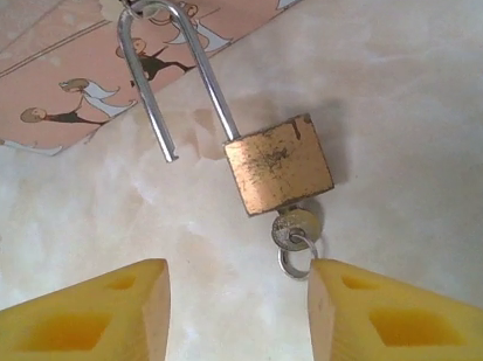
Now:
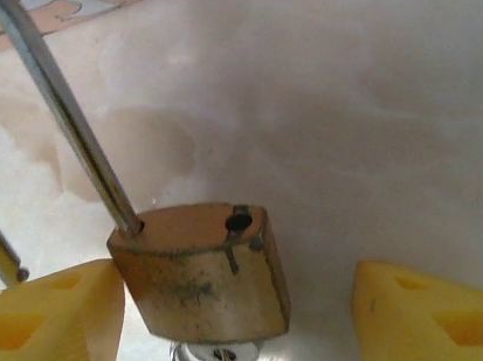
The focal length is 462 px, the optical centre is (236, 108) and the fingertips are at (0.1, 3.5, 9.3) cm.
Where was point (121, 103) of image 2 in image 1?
[234, 96]
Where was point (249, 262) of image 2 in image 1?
[305, 131]
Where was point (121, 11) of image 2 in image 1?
[230, 47]
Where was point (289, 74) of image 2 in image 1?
[327, 54]
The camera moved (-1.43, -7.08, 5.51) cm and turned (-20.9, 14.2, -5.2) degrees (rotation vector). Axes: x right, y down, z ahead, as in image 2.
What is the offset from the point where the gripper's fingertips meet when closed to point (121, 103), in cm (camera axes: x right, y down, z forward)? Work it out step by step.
Same point in image 1: (234, 96)
Lens distortion: small
Without the rotation = (234, 96) rotated by (20.9, -14.2, 5.2) degrees = (120, -92)
Disparity in y = -92 - 103 = -195 px
Pixels from centre = -92 - 108 = -200 px
Depth = (focal length * move down - pixels from centre * move ahead) / disparity = (462 * (-7.08) - (-200) * 5.51) / (-195) = (-3270.96 - (-1102)) / (-195) = -2168.96 / (-195) = 11.1 cm
Right of the camera = (x - centre x) * depth / focal length = (121 - 236) * 11.1 / 462 = -2.8 cm
Down from the camera = (y - centre y) * depth / focal length = (103 - 108) * 11.1 / 462 = -0.1 cm
From the fingertips = (right, down, depth) - fingertips = (-2.8, -0.1, 11.1) - (0.1, 3.5, 9.3) = (-2.9, -3.6, 1.8) cm
Would the fingertips close on that exact spot? no
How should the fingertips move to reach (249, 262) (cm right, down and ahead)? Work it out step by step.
Same point in image 1: (305, 131)
Lens distortion: small
Without the rotation = (305, 131) rotated by (20.9, -14.2, 5.2) degrees = (195, -42)
Disparity in y = -42 - 262 = -304 px
Pixels from centre = -42 - 108 = -150 px
Depth = (focal length * move down - pixels from centre * move ahead) / disparity = (462 * (-7.08) - (-150) * 5.51) / (-304) = (-3270.96 - (-826.5)) / (-304) = -2444.46 / (-304) = 8.0 cm
Right of the camera = (x - centre x) * depth / focal length = (249 - 236) * 8.0 / 462 = 0.2 cm
Down from the camera = (y - centre y) * depth / focal length = (262 - 108) * 8.0 / 462 = 2.7 cm
From the fingertips = (right, down, depth) - fingertips = (0.2, 2.7, 8.0) - (0.1, 3.5, 9.3) = (0.1, -0.8, -1.3) cm
Would the fingertips close on that exact spot? maybe
